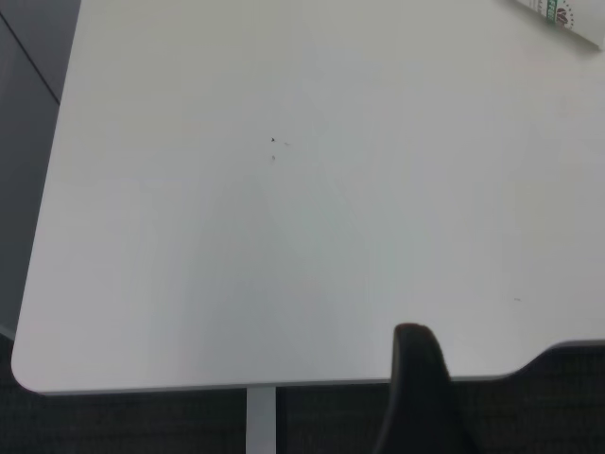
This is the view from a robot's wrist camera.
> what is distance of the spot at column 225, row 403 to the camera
about 127.2 cm
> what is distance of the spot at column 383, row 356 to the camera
about 49.7 cm
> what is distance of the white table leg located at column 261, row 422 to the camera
about 122.8 cm
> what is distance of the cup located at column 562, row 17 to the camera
about 62.0 cm
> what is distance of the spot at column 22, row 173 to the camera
about 105.3 cm
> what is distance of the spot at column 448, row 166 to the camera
about 57.2 cm
